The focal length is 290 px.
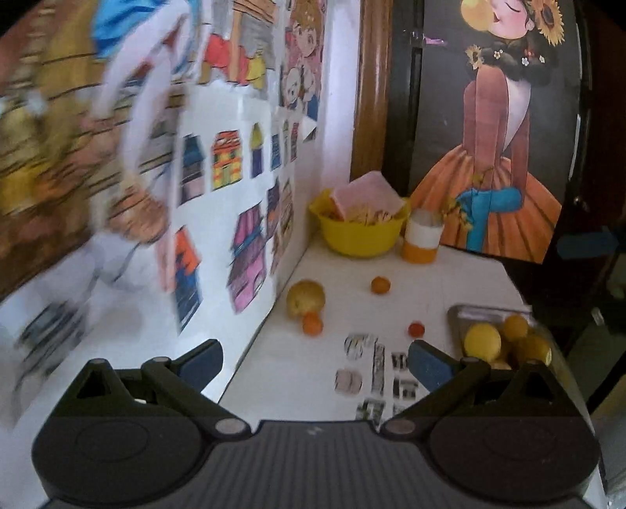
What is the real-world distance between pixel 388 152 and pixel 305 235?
44.3cm

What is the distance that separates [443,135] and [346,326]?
0.690m

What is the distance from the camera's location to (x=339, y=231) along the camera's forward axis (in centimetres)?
55.0

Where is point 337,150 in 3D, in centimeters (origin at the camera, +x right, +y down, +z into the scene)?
(5.4, -28.9, 65.5)

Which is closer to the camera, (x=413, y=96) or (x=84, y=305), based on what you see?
(x=84, y=305)

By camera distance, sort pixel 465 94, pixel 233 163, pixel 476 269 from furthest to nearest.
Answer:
pixel 465 94, pixel 476 269, pixel 233 163

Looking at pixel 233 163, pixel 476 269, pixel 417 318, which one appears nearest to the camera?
pixel 233 163

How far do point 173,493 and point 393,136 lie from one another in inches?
36.19

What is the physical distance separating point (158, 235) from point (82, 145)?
83 millimetres

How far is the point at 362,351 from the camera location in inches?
14.67

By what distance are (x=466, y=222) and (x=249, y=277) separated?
81.4 cm

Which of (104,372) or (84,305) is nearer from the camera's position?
(104,372)

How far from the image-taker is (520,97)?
61.2cm

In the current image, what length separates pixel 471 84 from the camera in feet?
2.117

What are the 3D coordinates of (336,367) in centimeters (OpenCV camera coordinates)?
(2.7, 11.9, 34.7)

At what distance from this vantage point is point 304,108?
43.5 cm

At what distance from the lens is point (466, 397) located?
7.0cm

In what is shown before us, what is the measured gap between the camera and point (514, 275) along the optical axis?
0.906 meters

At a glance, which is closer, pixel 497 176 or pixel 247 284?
pixel 247 284

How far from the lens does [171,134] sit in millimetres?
153

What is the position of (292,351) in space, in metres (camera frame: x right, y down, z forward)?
(-0.028, 0.103, 0.365)

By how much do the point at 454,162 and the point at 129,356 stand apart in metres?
0.926

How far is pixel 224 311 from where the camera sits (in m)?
0.272
